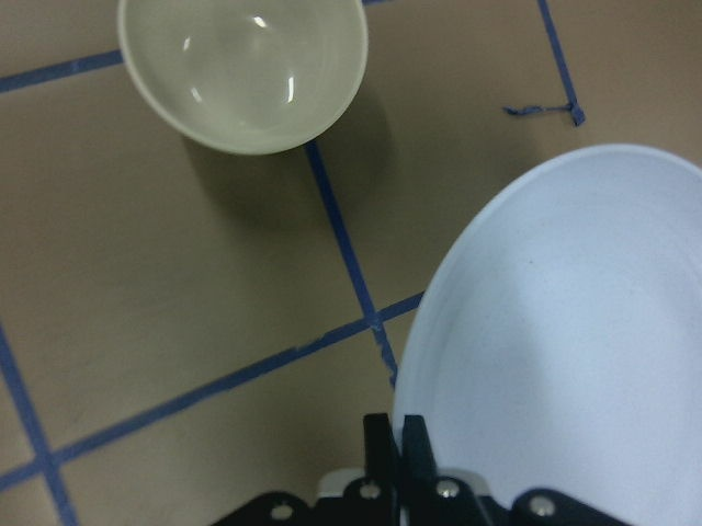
Of point (256, 117) and point (409, 441), the one with the larger depth is point (256, 117).
Relative to the camera, point (592, 173) sits at a depth of 20 centimetres.
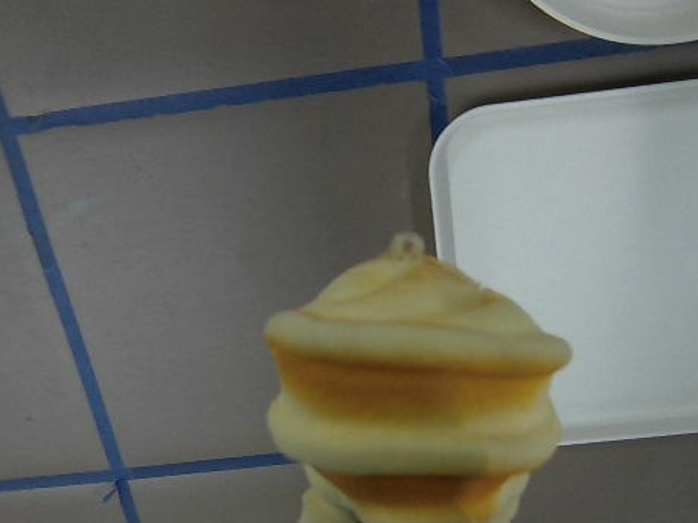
Of point (604, 331) and point (555, 432), the one with the larger depth is point (604, 331).
Relative to the camera, point (23, 133) sits at a depth of 40 centimetres.
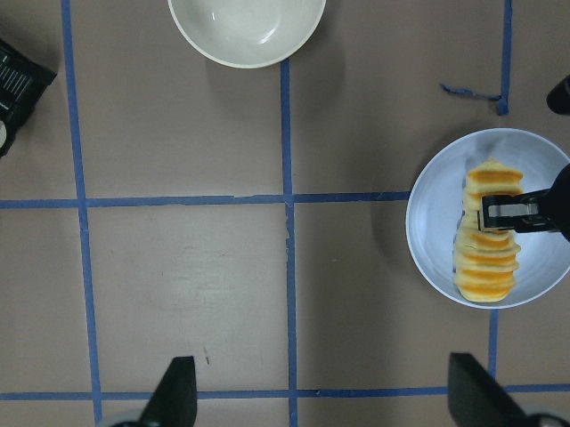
Relative to the camera, point (283, 124) sits at a depth of 47 centimetres.
